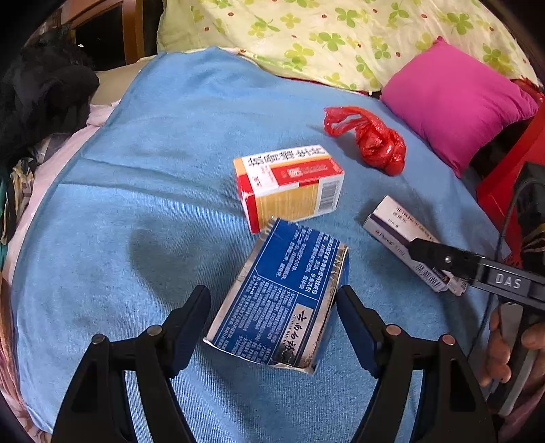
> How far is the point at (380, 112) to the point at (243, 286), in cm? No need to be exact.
54
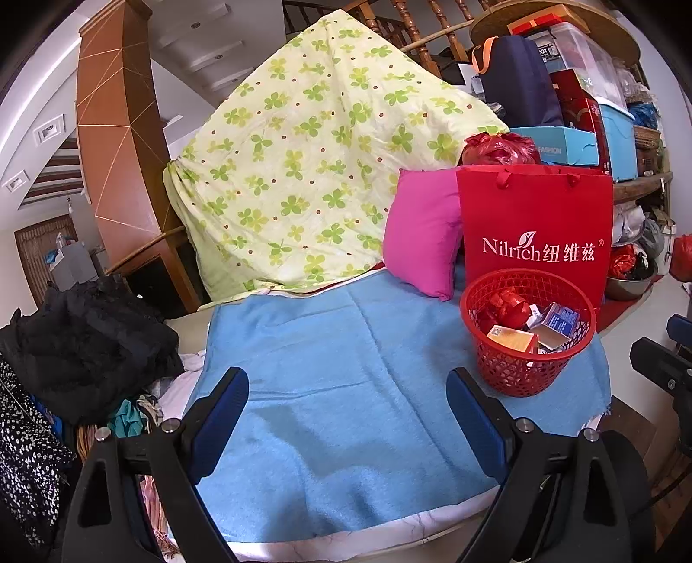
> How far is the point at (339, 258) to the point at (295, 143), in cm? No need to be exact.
59
